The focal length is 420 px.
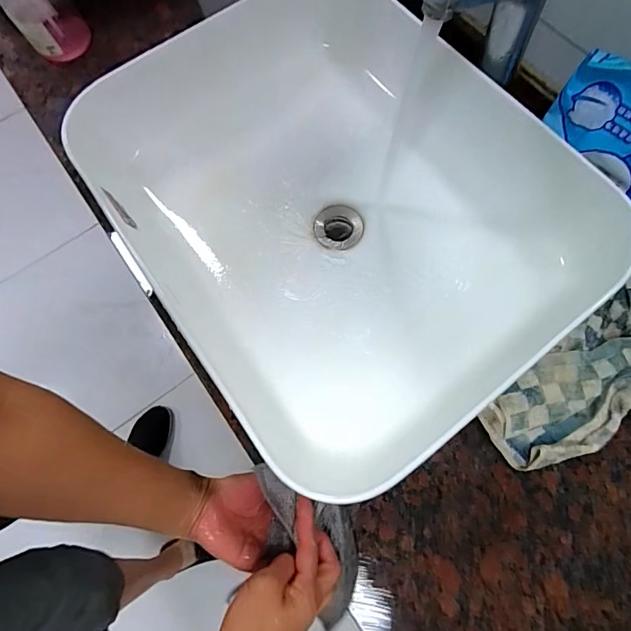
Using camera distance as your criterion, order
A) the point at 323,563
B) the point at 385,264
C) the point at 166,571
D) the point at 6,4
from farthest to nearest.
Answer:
the point at 166,571, the point at 6,4, the point at 385,264, the point at 323,563

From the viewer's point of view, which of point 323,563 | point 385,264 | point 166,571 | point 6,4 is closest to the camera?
point 323,563

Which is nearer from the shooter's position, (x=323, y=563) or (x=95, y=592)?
(x=323, y=563)

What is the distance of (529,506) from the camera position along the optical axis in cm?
41.3

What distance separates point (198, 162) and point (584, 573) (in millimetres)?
622

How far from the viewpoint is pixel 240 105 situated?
0.535 metres

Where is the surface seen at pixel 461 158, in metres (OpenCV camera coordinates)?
(0.166, -0.179, 0.456)

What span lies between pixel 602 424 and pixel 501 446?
0.349 ft

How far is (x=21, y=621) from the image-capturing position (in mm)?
523

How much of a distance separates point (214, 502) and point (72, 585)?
0.313 metres

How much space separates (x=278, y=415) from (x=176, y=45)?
43.7 centimetres

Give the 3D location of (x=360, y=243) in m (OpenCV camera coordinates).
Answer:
(0.056, -0.087, 0.493)

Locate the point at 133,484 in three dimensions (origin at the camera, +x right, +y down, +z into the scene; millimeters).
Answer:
(-149, 138, 365)

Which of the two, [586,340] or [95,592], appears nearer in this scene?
[586,340]

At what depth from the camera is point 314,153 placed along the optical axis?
0.530m

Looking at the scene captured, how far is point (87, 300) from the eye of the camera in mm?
1392

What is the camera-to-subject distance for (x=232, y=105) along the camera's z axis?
0.535 m

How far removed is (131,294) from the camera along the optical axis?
1.379 m

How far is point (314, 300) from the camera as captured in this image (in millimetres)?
473

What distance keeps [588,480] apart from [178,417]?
1.032 meters

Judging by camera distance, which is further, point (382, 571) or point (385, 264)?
point (385, 264)

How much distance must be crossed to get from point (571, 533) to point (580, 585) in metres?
0.044

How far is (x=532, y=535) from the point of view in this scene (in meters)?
0.405
